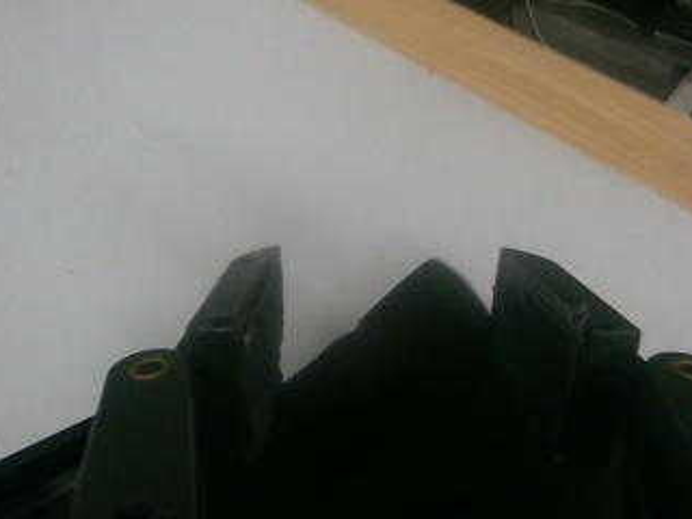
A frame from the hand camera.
does the spot at pixel x=377, y=206 exceed 0.1m in distance from the camera
(yes/no) -> yes
does the spot at pixel x=435, y=68 exceed 0.4m in distance from the camera
(yes/no) -> no
does the spot at pixel x=539, y=52 exceed 0.12m in distance from the camera
(yes/no) -> yes
